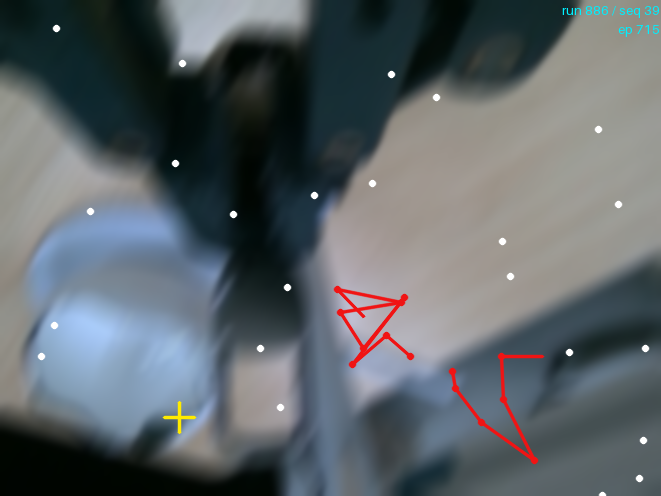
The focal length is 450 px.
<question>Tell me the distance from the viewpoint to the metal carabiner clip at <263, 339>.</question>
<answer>About 10.0 centimeters.</answer>
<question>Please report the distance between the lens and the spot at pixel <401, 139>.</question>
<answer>It's roughly 29.8 centimeters from the lens.</answer>
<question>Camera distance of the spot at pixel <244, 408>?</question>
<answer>Depth: 51.6 centimeters.</answer>
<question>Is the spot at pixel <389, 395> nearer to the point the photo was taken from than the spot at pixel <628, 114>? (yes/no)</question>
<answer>no</answer>
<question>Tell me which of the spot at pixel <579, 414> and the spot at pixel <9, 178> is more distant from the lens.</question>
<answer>The spot at pixel <579, 414> is farther.</answer>
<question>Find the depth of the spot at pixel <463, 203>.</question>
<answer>Estimated at 34.6 centimeters.</answer>
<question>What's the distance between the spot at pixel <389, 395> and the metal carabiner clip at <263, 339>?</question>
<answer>About 185.8 centimeters, straight-line.</answer>
